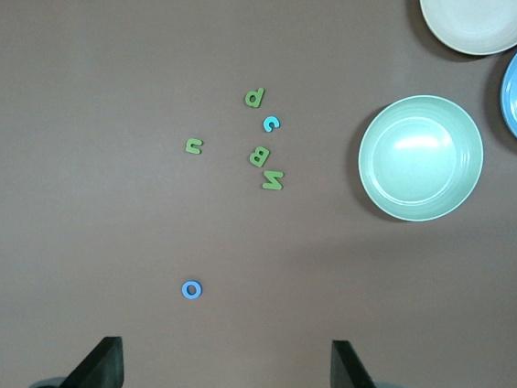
(1) Find the depth of the small green letter at 253,98.
Solution: roughly 57.8 cm
(2) Hey, how wide's the green plate at 421,153?
Solution: roughly 19.5 cm
(3) Can you tell how far the green plate at 421,153 is from the camera?
Solution: roughly 57.8 cm
(4) I want to know how far the green plate at 421,153 is from the small green letter at 253,98.
Solution: roughly 28.8 cm
